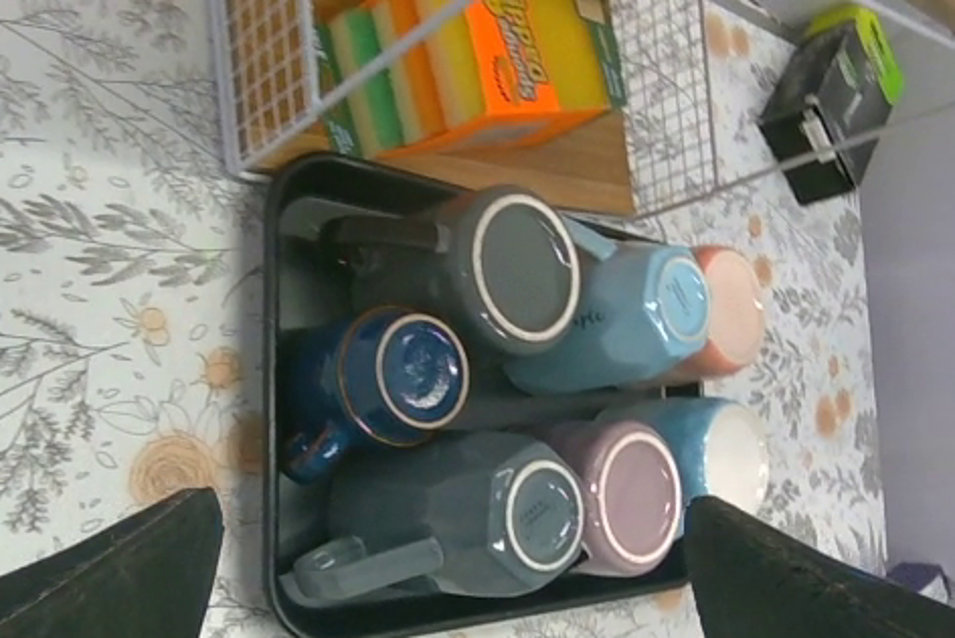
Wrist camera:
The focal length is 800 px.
Q: Does nudging the dark blue mug @ x=381, y=375 on its left side, as the camera sees it, move it farther or closer, relative to the light blue mug @ x=642, y=308?
A: closer
Q: If this image were rotated a full 360 degrees, on which side of the dark blue mug @ x=381, y=375 would the light blue mug @ x=642, y=308 be, right or left?
A: right
Q: A stop to keep the purple mug @ x=624, y=464 from being shoved away by the gripper should go on which side of the purple mug @ x=624, y=464, right or left, in the camera's view?
A: right
